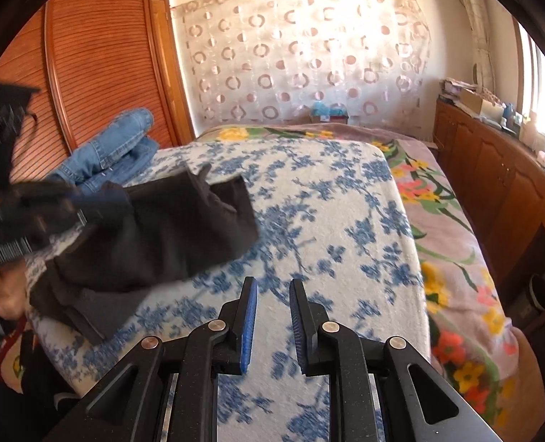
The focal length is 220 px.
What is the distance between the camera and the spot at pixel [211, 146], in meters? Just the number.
0.432

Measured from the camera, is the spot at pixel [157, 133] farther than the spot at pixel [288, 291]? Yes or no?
Yes

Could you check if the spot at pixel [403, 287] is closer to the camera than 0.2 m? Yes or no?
Yes

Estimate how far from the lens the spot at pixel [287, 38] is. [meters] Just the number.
1.414

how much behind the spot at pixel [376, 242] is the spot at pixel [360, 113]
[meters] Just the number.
1.502

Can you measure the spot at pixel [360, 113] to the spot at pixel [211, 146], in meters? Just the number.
1.749

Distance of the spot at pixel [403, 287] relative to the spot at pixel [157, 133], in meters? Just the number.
1.411

